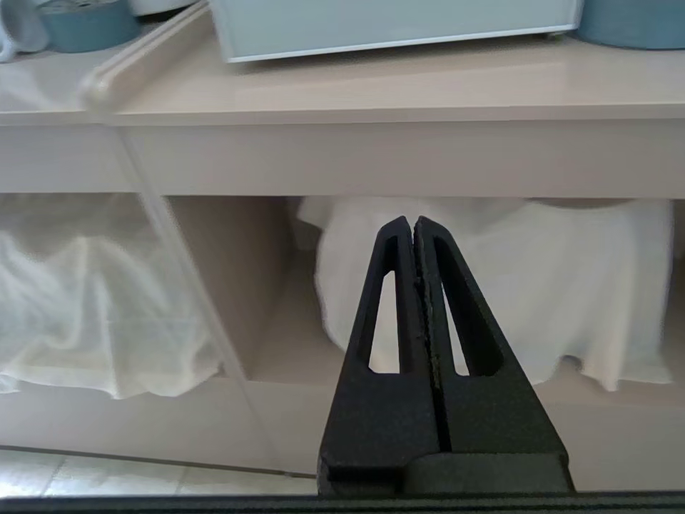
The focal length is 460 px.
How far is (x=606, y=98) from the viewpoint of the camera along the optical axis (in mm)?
390

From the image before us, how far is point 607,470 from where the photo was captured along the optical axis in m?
0.82

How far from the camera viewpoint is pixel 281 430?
911 mm

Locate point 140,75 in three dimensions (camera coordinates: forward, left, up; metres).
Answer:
(0.513, 0.215, 0.195)

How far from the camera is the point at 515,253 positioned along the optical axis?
0.63m

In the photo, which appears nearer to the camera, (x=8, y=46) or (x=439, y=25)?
(x=439, y=25)

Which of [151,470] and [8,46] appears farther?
[151,470]

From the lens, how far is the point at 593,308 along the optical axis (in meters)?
0.66

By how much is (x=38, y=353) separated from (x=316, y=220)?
23.40 inches

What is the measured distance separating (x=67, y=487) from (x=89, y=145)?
37.30 inches

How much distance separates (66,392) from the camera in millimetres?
939

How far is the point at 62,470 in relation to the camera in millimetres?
1156

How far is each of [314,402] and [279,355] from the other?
10.4 cm

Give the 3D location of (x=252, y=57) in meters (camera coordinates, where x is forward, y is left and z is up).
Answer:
(0.506, 0.096, 0.214)

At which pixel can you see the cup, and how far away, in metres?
(0, 24), 0.623 metres

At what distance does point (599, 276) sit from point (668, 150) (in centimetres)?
25.9

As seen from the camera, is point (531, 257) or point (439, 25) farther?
point (531, 257)

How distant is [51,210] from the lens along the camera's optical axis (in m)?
0.87
